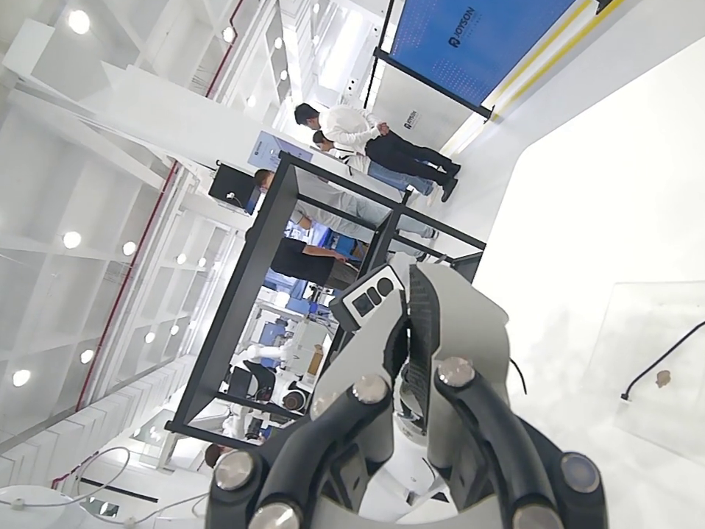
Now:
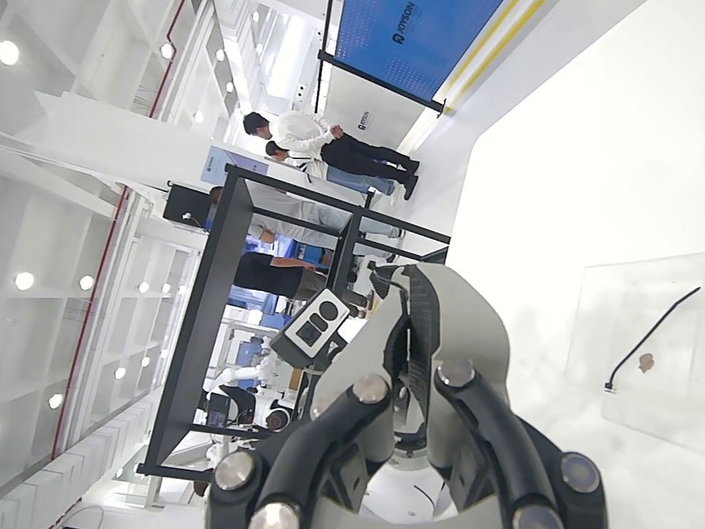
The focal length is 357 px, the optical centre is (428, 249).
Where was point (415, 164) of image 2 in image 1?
[456, 167]
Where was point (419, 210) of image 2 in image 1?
[455, 212]
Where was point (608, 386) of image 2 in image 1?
[624, 397]
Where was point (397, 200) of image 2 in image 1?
[434, 201]
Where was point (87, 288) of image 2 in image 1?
[129, 254]
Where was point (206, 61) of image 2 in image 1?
[264, 47]
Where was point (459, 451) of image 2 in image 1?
on the gripper
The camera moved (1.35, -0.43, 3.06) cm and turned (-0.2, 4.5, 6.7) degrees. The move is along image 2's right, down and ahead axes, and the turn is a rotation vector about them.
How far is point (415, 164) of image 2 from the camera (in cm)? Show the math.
Same point in image 1: (456, 167)
Lens distortion: small
With the camera's turn undone = (456, 167) rotated by (0.2, -4.5, -6.7) degrees = (418, 165)
Disparity in x = 418 - 415 = 3 px, too small to triangulate
Estimated depth ≈ 438.5 cm
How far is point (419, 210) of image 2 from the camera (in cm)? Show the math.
Same point in image 1: (455, 212)
Lens distortion: small
With the camera's turn undone = (455, 212) rotated by (0.2, -4.5, -6.7) degrees = (422, 210)
Disparity in x = 422 - 419 = 3 px, too small to triangulate
Estimated depth ≈ 393.7 cm
